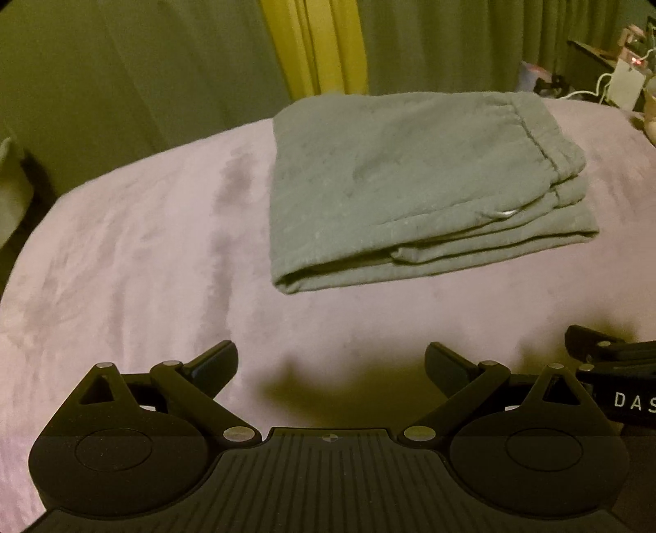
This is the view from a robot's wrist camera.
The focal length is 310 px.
> What's the camera depth reading for the point at (135, 194)?
(A) 379mm
(B) 534mm
(C) 191mm
(D) 269mm
A
> What's the camera depth reading for the point at (545, 147)?
(A) 152mm
(B) 229mm
B
> What's the camera depth reading for the lilac bed cover seen at (144, 254)?
(A) 198mm
(B) 307mm
(C) 127mm
(D) 82mm
B
> What's the camera depth reading for the point at (450, 111)?
(A) 135mm
(B) 284mm
B
> What's the camera depth reading for the point at (299, 148)?
(A) 585mm
(B) 298mm
B
> What's the camera depth reading for the point at (489, 289)?
(A) 406mm
(B) 235mm
B
